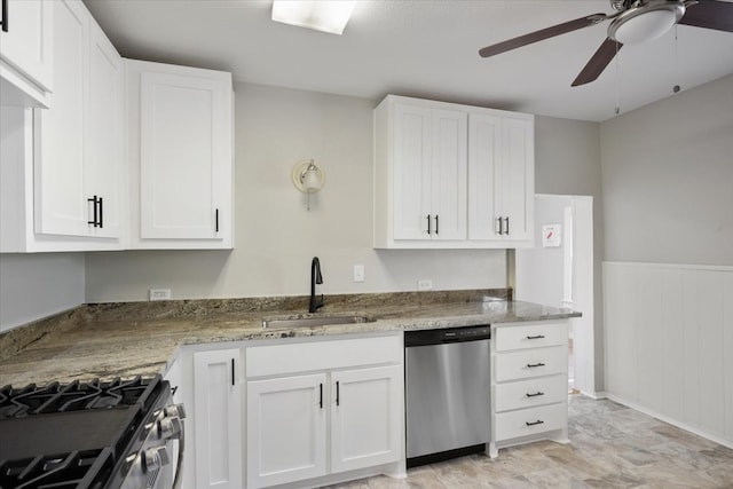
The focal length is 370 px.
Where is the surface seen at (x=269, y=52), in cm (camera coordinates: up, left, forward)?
(113, 57, 219)

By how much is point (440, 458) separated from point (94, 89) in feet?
8.92

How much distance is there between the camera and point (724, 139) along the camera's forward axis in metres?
2.56

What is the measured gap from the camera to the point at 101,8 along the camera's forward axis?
5.78 ft

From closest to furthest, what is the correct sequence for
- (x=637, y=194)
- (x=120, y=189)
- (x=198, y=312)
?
(x=120, y=189) < (x=198, y=312) < (x=637, y=194)

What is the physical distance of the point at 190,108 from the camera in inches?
84.7

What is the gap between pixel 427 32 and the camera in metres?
1.99

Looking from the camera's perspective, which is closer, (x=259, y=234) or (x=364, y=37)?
(x=364, y=37)

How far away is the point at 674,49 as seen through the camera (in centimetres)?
218

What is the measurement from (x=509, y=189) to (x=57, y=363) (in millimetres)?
2835

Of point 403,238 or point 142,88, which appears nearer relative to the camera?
point 142,88

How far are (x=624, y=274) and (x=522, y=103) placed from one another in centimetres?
172

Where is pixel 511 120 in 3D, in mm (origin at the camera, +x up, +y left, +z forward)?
(945, -1106, 2844)

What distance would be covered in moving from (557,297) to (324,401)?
3069 mm

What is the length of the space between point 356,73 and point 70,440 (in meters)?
2.31

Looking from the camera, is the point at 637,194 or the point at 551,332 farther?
the point at 637,194

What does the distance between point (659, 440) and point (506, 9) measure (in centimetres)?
301

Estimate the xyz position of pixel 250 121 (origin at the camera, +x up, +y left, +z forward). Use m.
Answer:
(0.85, 0.80, 2.58)

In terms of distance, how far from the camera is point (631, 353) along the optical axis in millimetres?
3164

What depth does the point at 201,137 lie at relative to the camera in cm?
216

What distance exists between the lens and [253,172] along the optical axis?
259 centimetres

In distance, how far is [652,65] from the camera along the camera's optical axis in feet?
7.79

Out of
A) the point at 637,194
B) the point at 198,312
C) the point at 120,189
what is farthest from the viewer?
the point at 637,194
